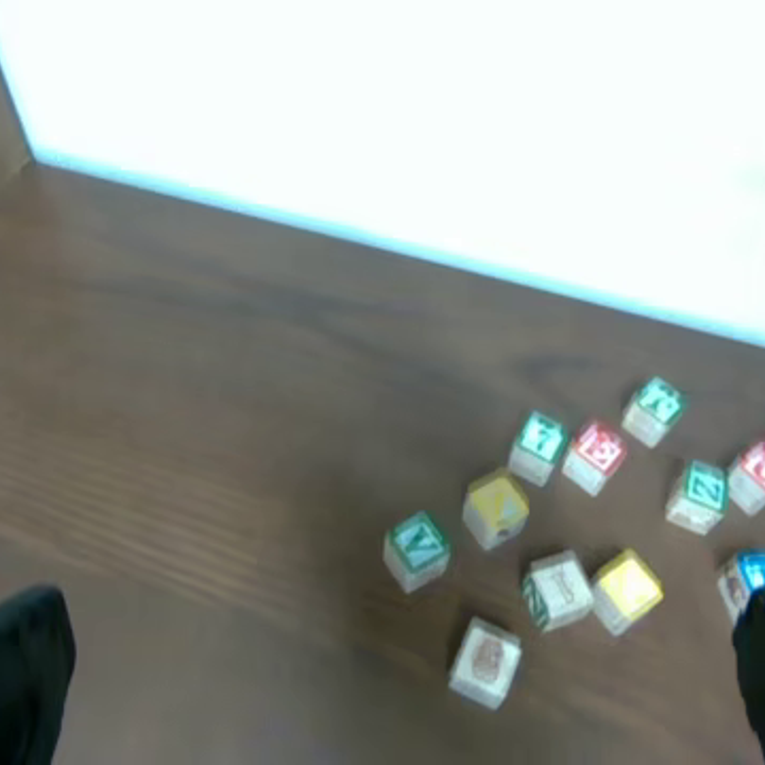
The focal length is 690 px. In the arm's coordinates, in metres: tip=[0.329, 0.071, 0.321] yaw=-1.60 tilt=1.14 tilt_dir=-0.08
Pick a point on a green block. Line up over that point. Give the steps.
Green block: at (419, 540)
Going straight down, the gripper lands: below the image
Gap right in the image ≈ 0.044 m
Gap up in the image ≈ 0.159 m
Image right, in the arm's axes = (cos(yaw), sin(yaw)) = (cos(-1.60), sin(-1.60)) = (-0.029, -1.000)
Image up, in the arm's axes = (-sin(yaw), cos(yaw)) = (1.000, -0.029)
Move = gap right × image right + gap up × image up = 0.044 × (-0.029, -1.000) + 0.159 × (1.000, -0.029) = (0.158, -0.049) m
Target = tip + move = (0.329, 0.071) + (0.158, -0.049) = (0.487, 0.022) m
Distance to move = √(0.158² + (-0.049)²) = 0.165 m
Lined up to begin with (within 0.02 m)? 0.165 ≥ 0.02, so no
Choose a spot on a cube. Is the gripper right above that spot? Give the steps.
Cube: at (627, 587)
Going straight down, the gripper lands: below the image
Gap right in the image ≈ 0.171 m
Gap up in the image ≈ 0.134 m
Image right, in the arm's axes = (cos(yaw), sin(yaw)) = (cos(-1.60), sin(-1.60)) = (-0.029, -1.000)
Image up, in the arm's axes = (-sin(yaw), cos(yaw)) = (1.000, -0.029)
Move = gap right × image right + gap up × image up = 0.171 × (-0.029, -1.000) + 0.134 × (1.000, -0.029) = (0.129, -0.175) m
Target = tip + move = (0.329, 0.071) + (0.129, -0.175) = (0.458, -0.104) m
Distance to move = √(0.129² + (-0.175)²) = 0.217 m
Lined up (within 0.02 m)? 0.217 ≥ 0.02, so no
